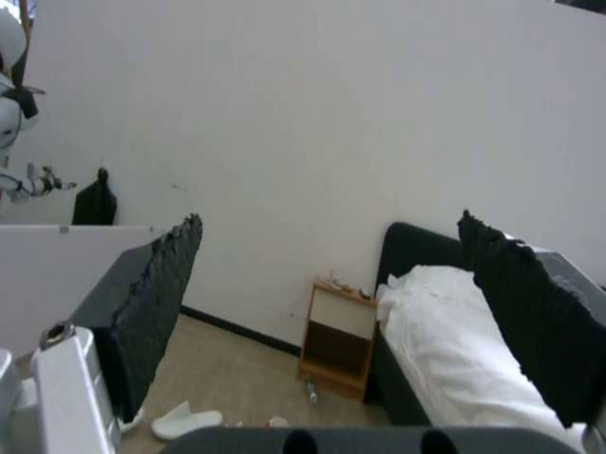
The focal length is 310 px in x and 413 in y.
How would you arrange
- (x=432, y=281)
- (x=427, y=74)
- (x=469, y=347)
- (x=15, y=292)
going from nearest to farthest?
(x=469, y=347), (x=15, y=292), (x=432, y=281), (x=427, y=74)

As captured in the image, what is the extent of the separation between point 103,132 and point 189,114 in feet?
2.125

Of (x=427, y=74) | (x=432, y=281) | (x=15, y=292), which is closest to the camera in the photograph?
(x=15, y=292)

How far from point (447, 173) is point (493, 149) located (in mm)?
305

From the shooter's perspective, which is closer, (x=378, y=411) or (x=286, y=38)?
(x=378, y=411)

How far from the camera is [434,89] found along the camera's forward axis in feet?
6.575

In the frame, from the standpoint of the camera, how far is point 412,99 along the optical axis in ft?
6.626

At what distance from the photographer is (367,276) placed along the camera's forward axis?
2.097 meters

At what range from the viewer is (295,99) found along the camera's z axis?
2.083m

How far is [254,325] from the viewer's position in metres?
2.122

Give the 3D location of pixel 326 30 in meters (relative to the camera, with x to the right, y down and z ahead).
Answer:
(0.147, -0.989, 2.041)

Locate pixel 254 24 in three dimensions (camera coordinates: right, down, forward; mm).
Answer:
(-343, -1038, 2080)

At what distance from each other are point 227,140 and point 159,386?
4.149 feet

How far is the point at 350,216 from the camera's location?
2095 mm

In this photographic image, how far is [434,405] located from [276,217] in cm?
144.6

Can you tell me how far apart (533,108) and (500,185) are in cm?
41.1

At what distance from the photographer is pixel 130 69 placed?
217.4cm

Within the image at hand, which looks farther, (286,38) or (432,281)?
(286,38)

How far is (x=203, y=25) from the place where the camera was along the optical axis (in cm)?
211.2

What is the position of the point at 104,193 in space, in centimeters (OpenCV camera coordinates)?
(-140.2, -18.5, 214.0)

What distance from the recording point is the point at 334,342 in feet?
6.054

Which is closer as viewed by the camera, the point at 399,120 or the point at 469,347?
the point at 469,347

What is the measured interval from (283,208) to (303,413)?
1.010 metres
